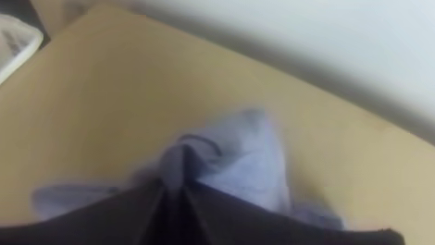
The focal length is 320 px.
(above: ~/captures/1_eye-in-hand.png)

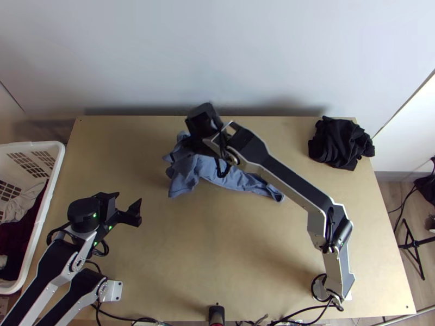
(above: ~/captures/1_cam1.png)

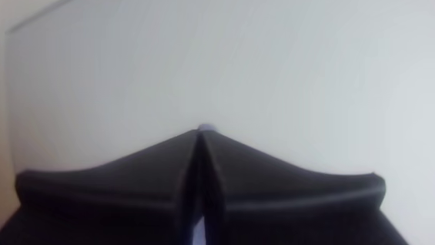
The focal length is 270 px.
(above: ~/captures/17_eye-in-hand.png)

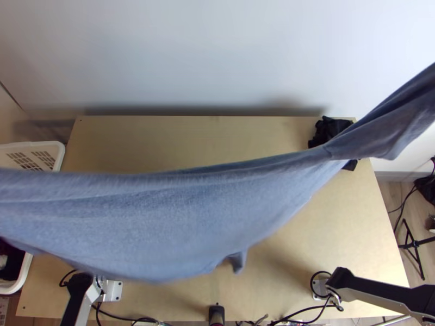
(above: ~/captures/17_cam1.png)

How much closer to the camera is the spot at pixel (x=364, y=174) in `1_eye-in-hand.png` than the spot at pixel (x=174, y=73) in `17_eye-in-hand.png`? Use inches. 14.8 inches
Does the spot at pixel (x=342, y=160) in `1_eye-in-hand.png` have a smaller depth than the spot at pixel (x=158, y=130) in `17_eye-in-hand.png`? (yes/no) Yes
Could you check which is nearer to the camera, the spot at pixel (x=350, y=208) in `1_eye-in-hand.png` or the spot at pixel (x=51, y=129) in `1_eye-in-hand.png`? The spot at pixel (x=350, y=208) in `1_eye-in-hand.png`
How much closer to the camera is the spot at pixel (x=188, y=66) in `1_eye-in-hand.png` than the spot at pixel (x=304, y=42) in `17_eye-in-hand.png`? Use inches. 5.7 inches
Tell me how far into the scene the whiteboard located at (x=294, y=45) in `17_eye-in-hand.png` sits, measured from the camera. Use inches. 25.6 inches
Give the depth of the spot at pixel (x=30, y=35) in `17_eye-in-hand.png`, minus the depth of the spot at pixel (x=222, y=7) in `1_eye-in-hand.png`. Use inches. 12.5 inches
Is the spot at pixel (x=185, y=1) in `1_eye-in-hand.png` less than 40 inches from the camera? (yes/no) Yes
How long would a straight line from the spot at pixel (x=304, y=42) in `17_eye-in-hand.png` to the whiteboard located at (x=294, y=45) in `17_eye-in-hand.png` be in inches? 1.1 inches
